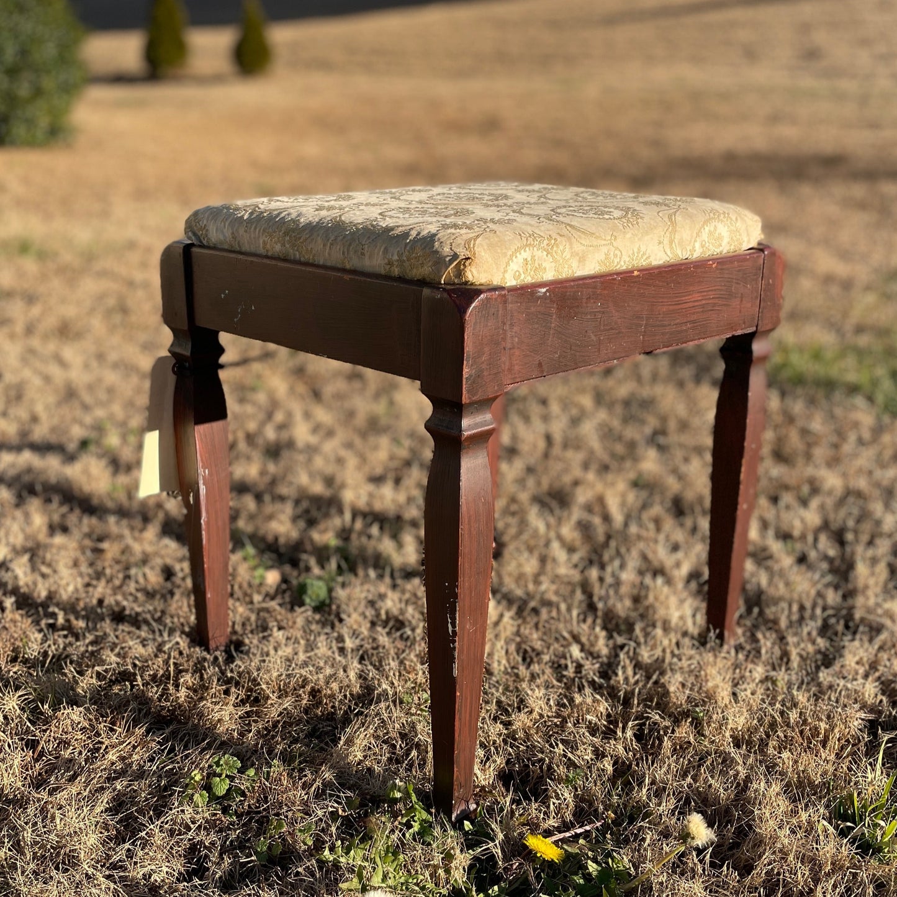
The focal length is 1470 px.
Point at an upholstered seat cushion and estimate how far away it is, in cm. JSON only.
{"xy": [477, 232], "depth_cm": 112.8}
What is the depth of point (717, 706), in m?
1.384
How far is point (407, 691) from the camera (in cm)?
139.8
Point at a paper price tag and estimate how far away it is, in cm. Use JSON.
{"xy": [161, 434], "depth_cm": 141.0}
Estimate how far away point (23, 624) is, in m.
1.489
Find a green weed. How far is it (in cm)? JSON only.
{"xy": [218, 783], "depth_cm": 125.5}
